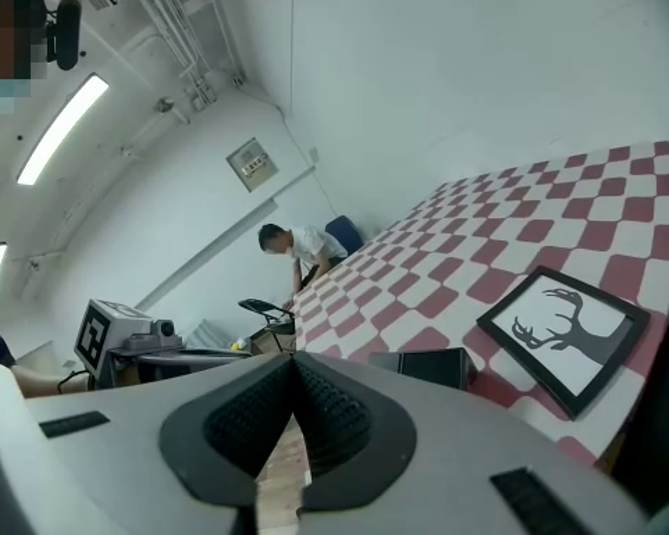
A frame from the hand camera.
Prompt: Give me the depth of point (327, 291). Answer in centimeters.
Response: 82.9 cm

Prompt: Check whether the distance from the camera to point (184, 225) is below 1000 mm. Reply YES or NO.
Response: NO

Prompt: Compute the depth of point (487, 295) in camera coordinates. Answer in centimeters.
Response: 35.2 cm

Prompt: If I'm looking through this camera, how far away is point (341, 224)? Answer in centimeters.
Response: 202.3 cm

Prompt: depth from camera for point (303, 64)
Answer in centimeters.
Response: 112.7 cm

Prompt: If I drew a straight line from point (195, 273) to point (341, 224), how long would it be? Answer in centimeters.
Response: 199.4 cm

